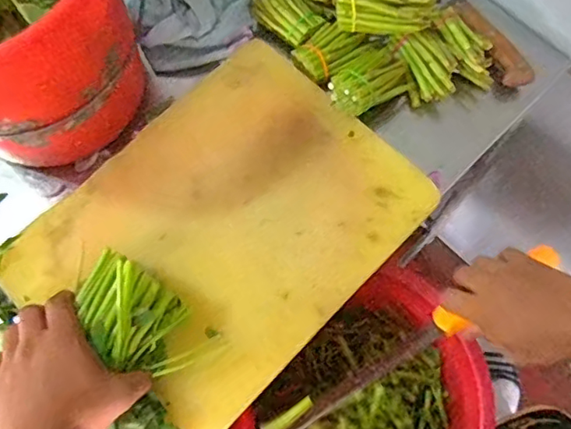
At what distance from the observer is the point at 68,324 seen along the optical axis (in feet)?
1.658

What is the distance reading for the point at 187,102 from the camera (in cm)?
65.9

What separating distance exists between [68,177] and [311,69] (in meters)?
0.309

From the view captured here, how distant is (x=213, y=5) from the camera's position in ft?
2.259

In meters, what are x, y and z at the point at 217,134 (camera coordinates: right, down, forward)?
(-0.078, -0.092, 0.654)

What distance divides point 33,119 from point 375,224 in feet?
1.165

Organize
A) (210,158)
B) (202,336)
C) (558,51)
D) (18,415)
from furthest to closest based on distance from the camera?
(558,51) → (210,158) → (202,336) → (18,415)

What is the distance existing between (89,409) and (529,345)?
14.71 inches

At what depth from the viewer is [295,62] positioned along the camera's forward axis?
26.95 inches

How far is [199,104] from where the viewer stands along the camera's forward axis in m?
0.658

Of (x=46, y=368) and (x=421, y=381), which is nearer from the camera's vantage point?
(x=46, y=368)

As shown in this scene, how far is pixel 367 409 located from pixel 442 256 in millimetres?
820

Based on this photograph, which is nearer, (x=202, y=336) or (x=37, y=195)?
(x=202, y=336)

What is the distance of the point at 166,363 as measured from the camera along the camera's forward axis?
1.863 ft

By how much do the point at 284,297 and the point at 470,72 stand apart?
0.338 metres

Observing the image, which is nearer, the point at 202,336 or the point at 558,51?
the point at 202,336

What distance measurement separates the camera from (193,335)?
58.7 cm

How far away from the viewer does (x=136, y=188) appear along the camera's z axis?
63.5cm

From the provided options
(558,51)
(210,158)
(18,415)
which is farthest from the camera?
(558,51)

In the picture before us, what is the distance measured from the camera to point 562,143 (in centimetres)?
82.7

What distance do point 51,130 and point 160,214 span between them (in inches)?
5.47

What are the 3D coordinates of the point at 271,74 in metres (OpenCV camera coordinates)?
(-0.017, -0.165, 0.665)

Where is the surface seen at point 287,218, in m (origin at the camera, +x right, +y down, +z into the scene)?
(0.003, 0.004, 0.628)
